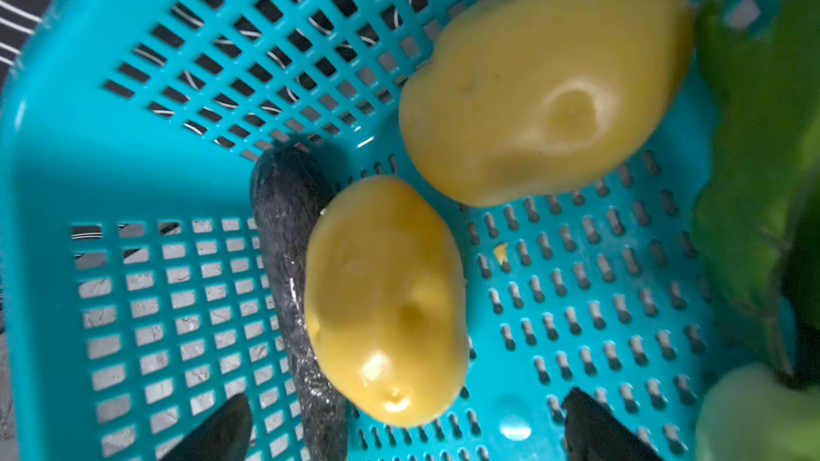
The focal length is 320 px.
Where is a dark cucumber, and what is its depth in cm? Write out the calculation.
Position in the image: (290, 229)
Edges: (288, 144), (308, 449)
Size in pixels = √((308 - 288)² + (449 - 144)²) = 306 px
True size ≈ 13.6 cm
Depth = focal length × true size / size in pixels = 320 × 13.6 / 306 = 14.2 cm
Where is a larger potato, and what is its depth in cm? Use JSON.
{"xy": [547, 81], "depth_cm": 8.8}
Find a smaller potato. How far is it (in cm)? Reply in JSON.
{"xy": [384, 299], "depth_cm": 10.7}
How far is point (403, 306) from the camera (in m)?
0.11
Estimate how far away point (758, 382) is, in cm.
8.3
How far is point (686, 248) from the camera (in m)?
0.12
